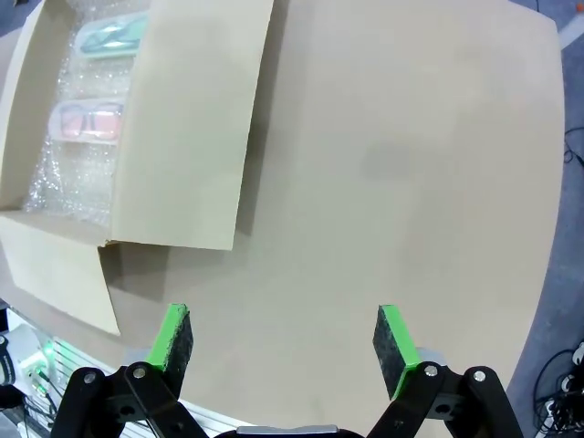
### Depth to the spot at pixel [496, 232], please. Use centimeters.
About 29.2cm.

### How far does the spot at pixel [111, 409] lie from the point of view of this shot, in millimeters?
It's 88mm away.

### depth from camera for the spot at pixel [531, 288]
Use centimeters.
I'd estimate 27.7cm.

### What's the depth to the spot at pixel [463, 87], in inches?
The spot at pixel [463, 87] sits about 11.6in away.

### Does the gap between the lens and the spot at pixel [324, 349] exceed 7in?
yep

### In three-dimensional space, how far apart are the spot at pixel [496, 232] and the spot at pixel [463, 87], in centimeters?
They're about 15.5cm apart.

